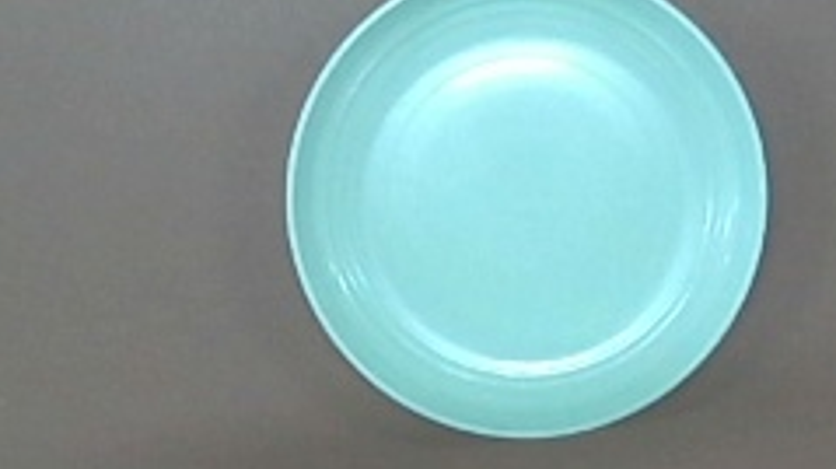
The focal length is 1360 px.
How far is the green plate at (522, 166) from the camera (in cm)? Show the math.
Real span ≈ 19.6 cm
Opposite edges: (288, 197), (764, 197)
Span in pixels = 764 − 288 = 476 px
Distance = focal length × real span / span in pixels = 1360 × 19.6 / 476 = 56.0 cm
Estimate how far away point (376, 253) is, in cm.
57.7
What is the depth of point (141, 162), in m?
0.579
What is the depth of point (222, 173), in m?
0.580
